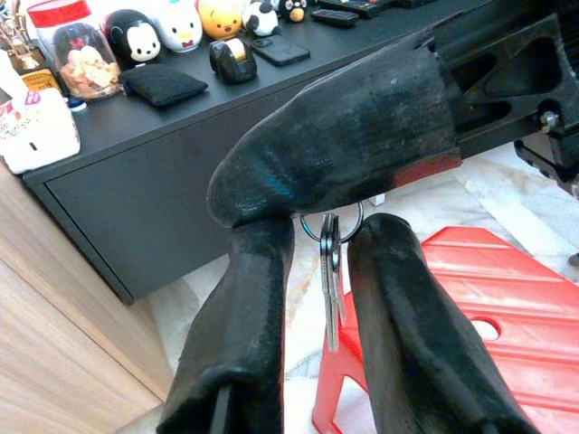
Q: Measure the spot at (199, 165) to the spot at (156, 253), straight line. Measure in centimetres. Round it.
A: About 20 cm.
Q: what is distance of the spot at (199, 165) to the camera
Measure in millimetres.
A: About 640 mm.
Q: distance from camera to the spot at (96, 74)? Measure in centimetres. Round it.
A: About 66 cm.
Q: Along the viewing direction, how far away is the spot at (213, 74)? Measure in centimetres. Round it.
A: About 69 cm.
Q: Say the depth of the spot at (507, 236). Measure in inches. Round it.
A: About 39 in.
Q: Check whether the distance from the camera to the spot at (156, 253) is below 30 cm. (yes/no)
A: No.
